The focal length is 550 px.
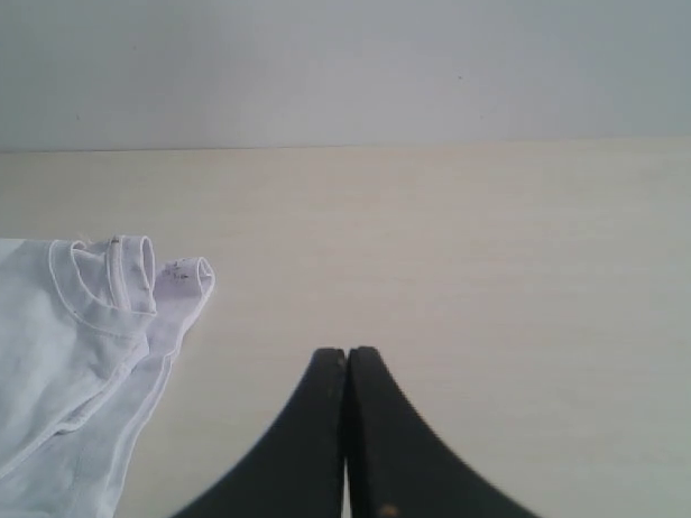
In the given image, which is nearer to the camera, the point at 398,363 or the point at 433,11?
the point at 398,363

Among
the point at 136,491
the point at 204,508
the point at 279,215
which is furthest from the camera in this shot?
the point at 279,215

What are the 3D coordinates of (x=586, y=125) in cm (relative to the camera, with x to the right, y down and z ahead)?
(27.6, -15.4, 63.5)

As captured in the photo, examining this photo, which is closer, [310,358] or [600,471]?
[600,471]

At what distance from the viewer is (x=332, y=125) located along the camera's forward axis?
651 millimetres

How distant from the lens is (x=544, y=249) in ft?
1.557

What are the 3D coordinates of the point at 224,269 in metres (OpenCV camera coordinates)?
(-0.101, 0.009, 0.464)

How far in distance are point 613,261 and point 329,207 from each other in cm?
25.6

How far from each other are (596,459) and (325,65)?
0.464 metres

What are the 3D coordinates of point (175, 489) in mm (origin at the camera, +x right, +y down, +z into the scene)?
(-91, 123, 303)

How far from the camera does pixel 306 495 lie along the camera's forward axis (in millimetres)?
67

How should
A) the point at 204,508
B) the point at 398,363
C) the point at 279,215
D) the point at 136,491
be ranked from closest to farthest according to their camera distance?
the point at 204,508
the point at 136,491
the point at 398,363
the point at 279,215

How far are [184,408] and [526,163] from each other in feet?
1.463

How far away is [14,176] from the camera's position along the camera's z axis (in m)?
0.620

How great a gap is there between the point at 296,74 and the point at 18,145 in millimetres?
365

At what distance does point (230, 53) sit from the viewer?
0.599m

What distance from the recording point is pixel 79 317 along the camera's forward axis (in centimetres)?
39.0

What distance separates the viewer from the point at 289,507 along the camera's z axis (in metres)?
0.064

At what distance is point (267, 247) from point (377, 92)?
0.805 ft

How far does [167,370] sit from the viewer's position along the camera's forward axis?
1.218 feet

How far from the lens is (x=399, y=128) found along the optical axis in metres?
0.650

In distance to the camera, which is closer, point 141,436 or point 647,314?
point 141,436

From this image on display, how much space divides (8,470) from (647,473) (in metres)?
0.342
